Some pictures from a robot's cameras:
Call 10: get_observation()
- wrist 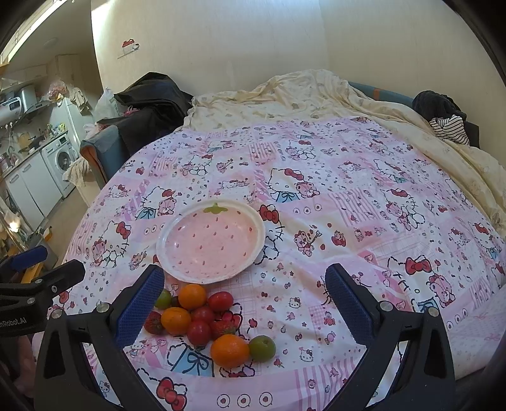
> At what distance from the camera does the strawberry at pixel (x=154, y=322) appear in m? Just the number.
0.214
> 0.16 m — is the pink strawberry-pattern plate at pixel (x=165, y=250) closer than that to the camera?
No.
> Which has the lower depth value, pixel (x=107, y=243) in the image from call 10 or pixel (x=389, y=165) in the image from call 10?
pixel (x=107, y=243) in the image from call 10
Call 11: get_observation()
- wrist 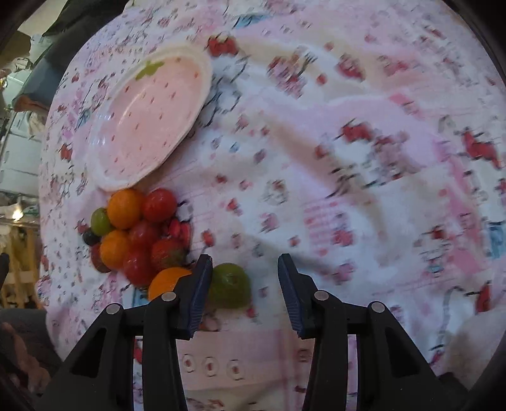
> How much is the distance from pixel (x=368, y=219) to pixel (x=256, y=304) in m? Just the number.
0.094
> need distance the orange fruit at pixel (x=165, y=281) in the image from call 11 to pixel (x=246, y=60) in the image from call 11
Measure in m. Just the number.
0.216
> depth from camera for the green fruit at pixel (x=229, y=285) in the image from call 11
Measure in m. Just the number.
0.118
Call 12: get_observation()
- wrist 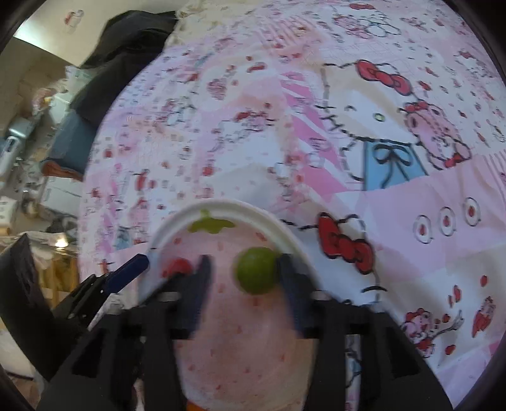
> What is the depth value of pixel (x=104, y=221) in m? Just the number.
0.272
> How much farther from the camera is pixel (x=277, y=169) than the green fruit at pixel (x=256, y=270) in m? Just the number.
0.038
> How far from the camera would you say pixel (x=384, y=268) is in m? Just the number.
0.090
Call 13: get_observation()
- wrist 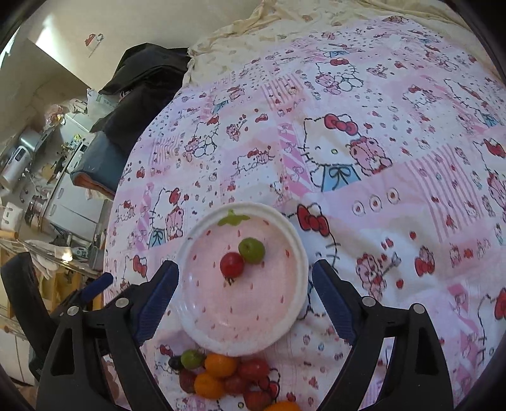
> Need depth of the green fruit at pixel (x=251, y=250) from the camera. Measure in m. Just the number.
0.228
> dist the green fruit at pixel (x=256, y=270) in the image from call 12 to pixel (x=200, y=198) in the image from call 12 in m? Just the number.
0.100
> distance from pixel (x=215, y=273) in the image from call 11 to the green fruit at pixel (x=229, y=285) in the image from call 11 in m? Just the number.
0.013
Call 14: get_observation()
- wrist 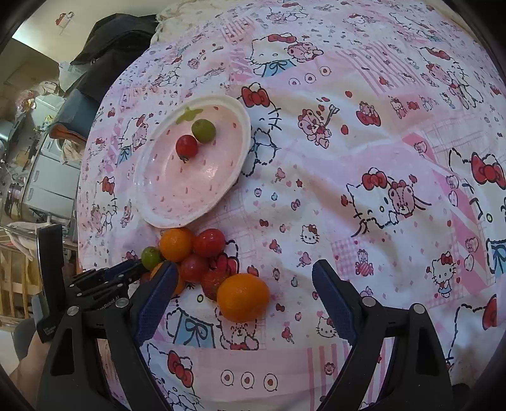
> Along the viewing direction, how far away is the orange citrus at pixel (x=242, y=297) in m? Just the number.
0.138
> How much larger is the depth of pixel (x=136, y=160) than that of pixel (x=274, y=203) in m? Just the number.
0.122
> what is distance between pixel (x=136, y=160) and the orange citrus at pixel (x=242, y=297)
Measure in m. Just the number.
0.297
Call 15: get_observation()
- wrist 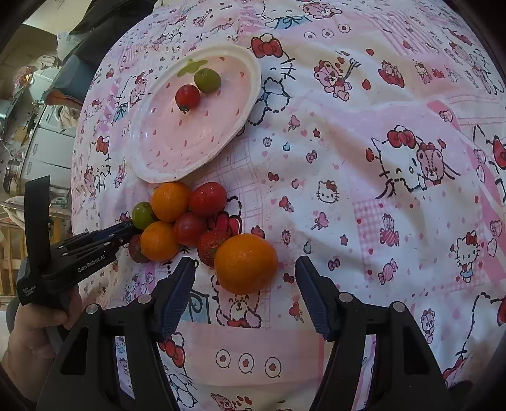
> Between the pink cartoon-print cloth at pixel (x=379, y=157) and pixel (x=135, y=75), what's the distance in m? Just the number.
0.454
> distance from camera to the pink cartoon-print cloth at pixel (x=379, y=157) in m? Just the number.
0.105
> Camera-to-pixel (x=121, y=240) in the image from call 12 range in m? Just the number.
0.243
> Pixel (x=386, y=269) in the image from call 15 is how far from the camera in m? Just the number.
0.099
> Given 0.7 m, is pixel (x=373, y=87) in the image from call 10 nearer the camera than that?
No.
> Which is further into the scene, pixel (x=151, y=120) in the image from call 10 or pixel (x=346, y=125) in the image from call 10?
pixel (x=151, y=120) in the image from call 10
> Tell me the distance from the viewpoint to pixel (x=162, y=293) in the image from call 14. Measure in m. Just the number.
0.087
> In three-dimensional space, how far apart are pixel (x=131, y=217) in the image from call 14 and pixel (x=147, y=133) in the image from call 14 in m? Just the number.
0.155
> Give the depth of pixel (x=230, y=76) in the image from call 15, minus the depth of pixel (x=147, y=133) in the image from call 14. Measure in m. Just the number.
-0.110
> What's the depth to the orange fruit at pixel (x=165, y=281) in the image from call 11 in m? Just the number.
0.120
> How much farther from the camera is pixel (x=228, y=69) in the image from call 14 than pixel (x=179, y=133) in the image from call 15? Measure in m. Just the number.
0.046
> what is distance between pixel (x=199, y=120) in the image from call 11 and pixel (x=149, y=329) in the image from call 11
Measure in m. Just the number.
0.171
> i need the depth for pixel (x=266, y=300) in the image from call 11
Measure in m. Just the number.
0.122
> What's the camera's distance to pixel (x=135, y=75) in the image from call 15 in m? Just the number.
0.293
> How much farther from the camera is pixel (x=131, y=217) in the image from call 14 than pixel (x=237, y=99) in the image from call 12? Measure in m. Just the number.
0.070
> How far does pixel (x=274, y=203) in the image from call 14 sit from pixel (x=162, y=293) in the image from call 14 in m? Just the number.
0.127
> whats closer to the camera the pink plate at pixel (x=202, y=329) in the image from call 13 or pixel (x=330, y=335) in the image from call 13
pixel (x=330, y=335) in the image from call 13
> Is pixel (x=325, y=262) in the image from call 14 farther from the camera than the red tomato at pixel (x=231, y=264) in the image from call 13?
No.
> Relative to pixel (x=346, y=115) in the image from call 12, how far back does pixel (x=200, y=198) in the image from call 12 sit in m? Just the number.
0.058
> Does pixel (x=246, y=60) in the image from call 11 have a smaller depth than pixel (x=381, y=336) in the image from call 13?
No.
